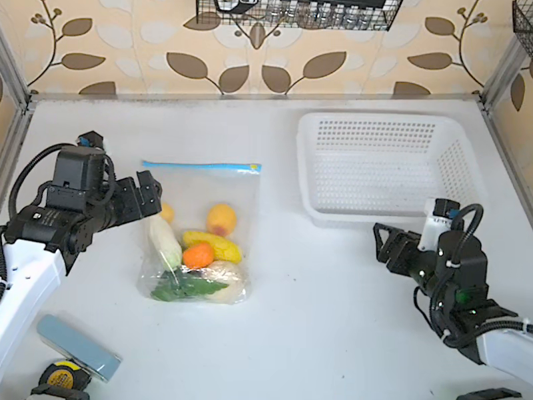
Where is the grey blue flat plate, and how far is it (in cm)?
(72, 343), 85.4 cm
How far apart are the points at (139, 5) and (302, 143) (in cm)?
45.5
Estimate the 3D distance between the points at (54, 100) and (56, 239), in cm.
76.1
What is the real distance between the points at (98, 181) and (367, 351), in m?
0.564
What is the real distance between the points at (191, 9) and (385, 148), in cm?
53.9
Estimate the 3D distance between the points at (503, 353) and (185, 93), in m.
0.883
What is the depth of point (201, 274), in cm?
84.8
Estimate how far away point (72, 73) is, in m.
1.215
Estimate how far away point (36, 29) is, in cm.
111.4
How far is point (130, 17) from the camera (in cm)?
108.7
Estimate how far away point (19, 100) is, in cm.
124.8
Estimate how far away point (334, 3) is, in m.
0.871
